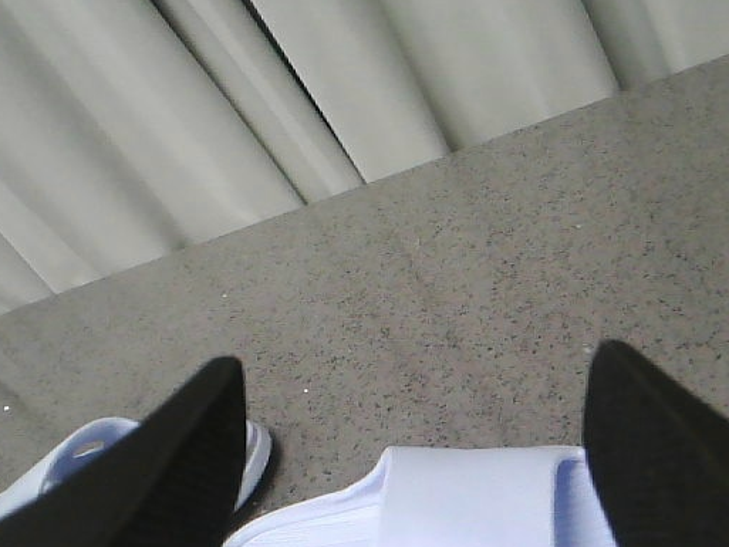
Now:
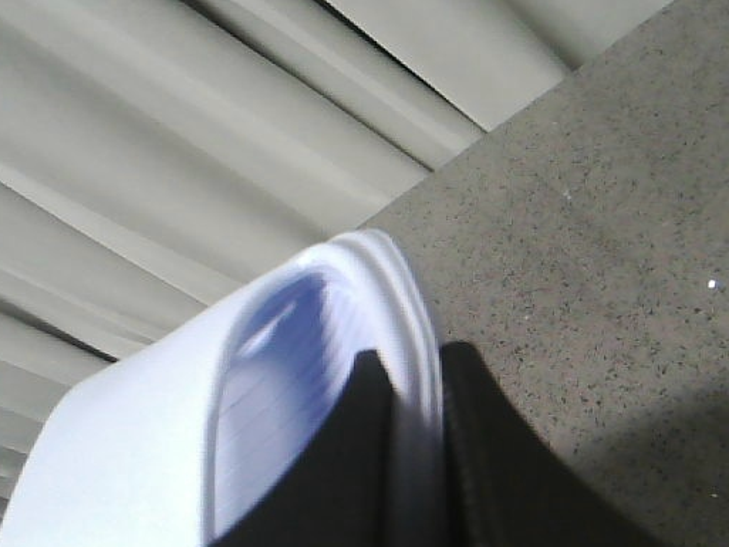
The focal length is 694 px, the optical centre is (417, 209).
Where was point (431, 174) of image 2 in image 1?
[304, 205]
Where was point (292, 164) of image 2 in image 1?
[177, 156]
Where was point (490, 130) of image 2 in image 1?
[369, 181]
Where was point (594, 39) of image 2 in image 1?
[476, 132]
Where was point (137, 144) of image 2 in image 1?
[30, 89]
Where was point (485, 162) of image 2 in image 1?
[356, 206]
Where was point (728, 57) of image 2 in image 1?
[571, 170]
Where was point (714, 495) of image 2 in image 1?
hidden
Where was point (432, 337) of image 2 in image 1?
moved
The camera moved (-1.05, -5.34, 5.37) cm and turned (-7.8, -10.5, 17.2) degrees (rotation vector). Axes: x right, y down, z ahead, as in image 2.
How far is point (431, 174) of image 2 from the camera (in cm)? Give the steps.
Same point in image 1: (304, 205)
Lens distortion: small
Without the rotation = (304, 205) rotated by (7.8, 10.5, -17.2) degrees = (420, 126)
Parallax in y = 126 − 174 = -48 px
Pixels from centre = 126 − 209 = -83 px
Depth = (focal length × move down − pixels from centre × move ahead) / parallax = (694 × (-5.34) − (-83) × 5.37) / (-48) = (-3705.96 − (-445.71)) / (-48) = -3260.25 / (-48) = 67.9 cm
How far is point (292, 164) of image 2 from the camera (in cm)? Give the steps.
Same point in image 1: (177, 156)
Lens distortion: small
Without the rotation = (177, 156) rotated by (7.8, 10.5, -17.2) degrees = (290, 118)
Parallax in y = 118 − 164 = -46 px
Pixels from centre = 118 − 209 = -91 px
Depth = (focal length × move down − pixels from centre × move ahead) / parallax = (694 × (-5.34) − (-91) × 5.37) / (-46) = (-3705.96 − (-488.67)) / (-46) = -3217.29 / (-46) = 69.9 cm
